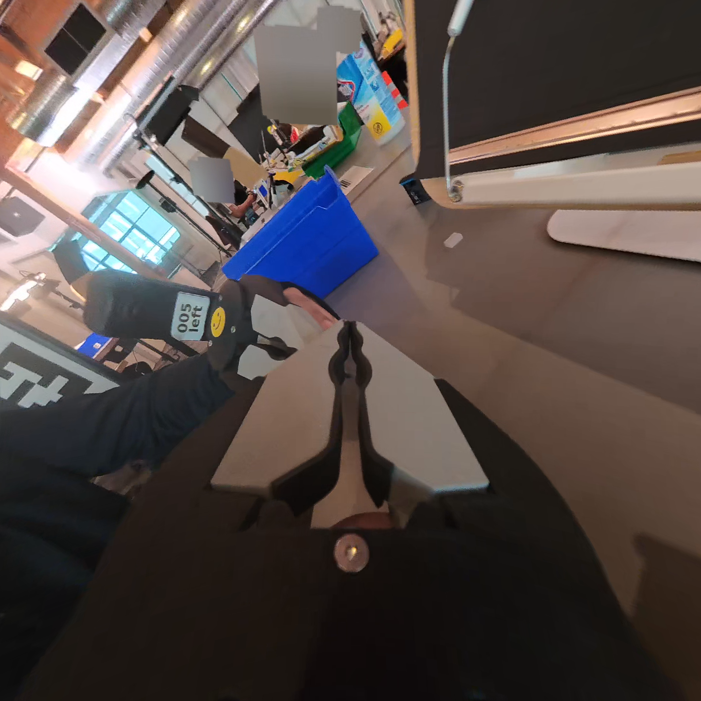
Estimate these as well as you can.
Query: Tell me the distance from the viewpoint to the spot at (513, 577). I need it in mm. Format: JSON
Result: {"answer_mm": 47}
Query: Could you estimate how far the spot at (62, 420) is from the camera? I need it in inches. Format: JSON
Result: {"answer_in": 14.3}
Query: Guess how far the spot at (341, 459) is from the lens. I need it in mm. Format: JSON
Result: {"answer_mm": 234}
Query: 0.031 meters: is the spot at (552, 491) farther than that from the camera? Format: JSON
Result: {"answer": true}
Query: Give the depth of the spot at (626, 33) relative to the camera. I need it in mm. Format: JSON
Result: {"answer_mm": 102}
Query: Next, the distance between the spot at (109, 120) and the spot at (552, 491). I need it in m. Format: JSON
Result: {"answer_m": 6.855}
